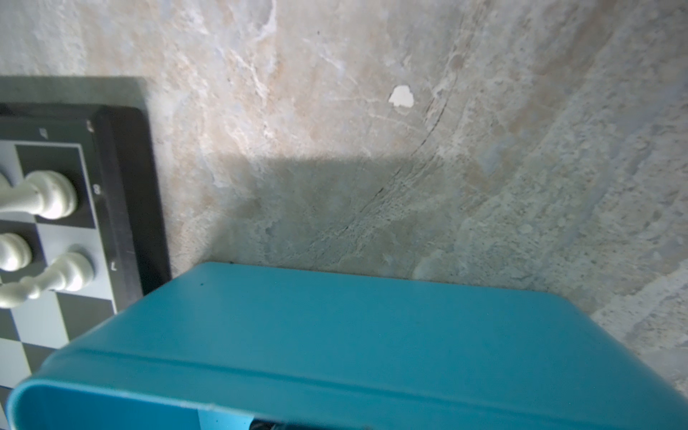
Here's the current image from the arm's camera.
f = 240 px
Operator: Distance from camera: which is greater, the spot at pixel x=182, y=248 or the spot at pixel x=343, y=23? Use a full sentence.
Robot: Seen from the camera, of the spot at pixel x=182, y=248 and the spot at pixel x=343, y=23 the further one is the spot at pixel x=182, y=248.
Operator: What is the depth value of the spot at pixel x=159, y=168, in centimeters? Use a full sentence.
Robot: In camera coordinates, the spot at pixel x=159, y=168 has a depth of 11 centimeters.
Operator: depth from camera for the spot at pixel x=478, y=124
Measure in centimeters. Use a full sentence.
Robot: The spot at pixel x=478, y=124 is at a depth of 9 centimeters.
Operator: In this picture, how far from the camera is the spot at pixel x=619, y=69, in centimeters? Use a full sentence.
Robot: The z-distance from the camera to the spot at pixel x=619, y=69 is 8 centimeters.
Operator: What is the depth value of the spot at pixel x=471, y=344, in centimeters? Use a full sentence.
Robot: The image puts the spot at pixel x=471, y=344 at a depth of 7 centimeters.
Operator: Tell me the distance from the viewpoint to the spot at pixel x=535, y=144. Measure in centimeters. Use a full sentence.
Robot: Relative to the camera, the spot at pixel x=535, y=144 sits at a depth of 9 centimeters.
